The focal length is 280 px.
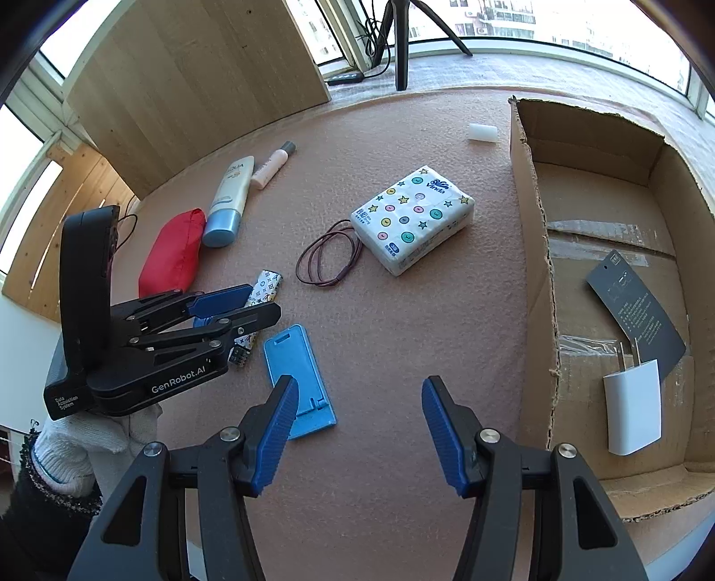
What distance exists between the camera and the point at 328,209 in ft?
0.779

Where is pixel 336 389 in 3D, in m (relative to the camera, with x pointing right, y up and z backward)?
(-0.015, -0.052, -0.177)

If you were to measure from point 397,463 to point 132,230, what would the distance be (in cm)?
67.2

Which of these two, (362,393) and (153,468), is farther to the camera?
(362,393)

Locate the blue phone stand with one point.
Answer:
(299, 380)

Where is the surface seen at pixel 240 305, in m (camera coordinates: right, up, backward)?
(-0.101, 0.004, -0.217)

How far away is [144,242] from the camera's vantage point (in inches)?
15.29

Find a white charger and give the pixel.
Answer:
(632, 402)

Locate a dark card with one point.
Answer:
(635, 313)

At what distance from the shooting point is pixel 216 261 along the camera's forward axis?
0.882 feet

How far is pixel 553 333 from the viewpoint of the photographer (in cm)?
8.8

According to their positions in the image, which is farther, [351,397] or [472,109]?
[472,109]

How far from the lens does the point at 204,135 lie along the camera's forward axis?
0.380 m

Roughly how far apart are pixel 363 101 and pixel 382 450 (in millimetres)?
393

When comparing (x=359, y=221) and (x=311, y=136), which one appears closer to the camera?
(x=359, y=221)

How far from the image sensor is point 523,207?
0.504 ft

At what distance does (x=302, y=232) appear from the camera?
0.778ft

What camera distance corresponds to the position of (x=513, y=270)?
16.4 centimetres

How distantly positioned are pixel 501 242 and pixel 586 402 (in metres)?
0.123

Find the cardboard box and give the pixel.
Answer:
[531,250]

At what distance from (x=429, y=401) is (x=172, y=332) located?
0.491ft
